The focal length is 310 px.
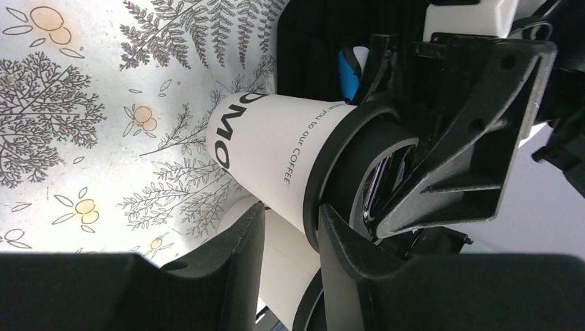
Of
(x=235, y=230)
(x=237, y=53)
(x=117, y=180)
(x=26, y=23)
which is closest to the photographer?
(x=235, y=230)

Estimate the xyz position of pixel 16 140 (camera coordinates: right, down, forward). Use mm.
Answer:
(-127, -11, 142)

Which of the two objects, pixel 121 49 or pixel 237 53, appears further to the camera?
pixel 237 53

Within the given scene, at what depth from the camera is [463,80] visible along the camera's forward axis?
0.175m

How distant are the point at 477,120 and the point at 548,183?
606 millimetres

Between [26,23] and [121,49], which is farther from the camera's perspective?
[121,49]

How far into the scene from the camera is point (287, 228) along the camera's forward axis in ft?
0.713

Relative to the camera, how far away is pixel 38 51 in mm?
136

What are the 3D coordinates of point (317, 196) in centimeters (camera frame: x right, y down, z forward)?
(1.1, 1.4, 14.1)

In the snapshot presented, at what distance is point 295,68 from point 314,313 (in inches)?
6.92

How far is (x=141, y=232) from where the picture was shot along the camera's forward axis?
207 mm

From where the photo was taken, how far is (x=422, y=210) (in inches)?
6.71

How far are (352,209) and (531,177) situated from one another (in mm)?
663

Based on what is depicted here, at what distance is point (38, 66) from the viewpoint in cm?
13.8

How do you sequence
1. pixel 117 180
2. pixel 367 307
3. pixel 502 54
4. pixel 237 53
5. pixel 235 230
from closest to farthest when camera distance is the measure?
pixel 367 307 < pixel 235 230 < pixel 502 54 < pixel 117 180 < pixel 237 53

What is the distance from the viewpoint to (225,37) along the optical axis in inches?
7.96

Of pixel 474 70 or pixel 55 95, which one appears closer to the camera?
pixel 55 95

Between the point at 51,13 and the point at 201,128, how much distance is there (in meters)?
0.098

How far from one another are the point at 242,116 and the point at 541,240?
0.749 metres

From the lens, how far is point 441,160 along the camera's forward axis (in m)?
0.158

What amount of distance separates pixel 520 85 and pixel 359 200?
0.095 meters

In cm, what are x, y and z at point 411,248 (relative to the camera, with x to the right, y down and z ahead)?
(17.5, 12.3, 44.8)

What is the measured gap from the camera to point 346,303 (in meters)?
0.067
